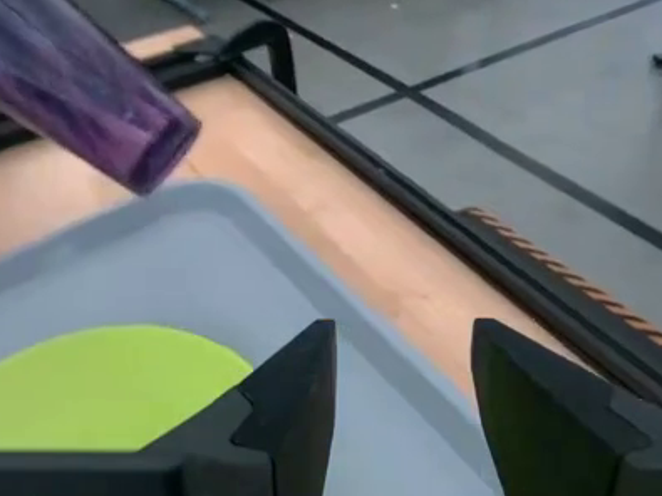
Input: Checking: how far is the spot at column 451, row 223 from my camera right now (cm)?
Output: 42.1 cm
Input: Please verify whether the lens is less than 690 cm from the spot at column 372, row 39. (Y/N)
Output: Y
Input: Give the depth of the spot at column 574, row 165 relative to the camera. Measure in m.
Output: 1.916 m
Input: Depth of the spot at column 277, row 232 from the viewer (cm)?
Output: 41.8 cm
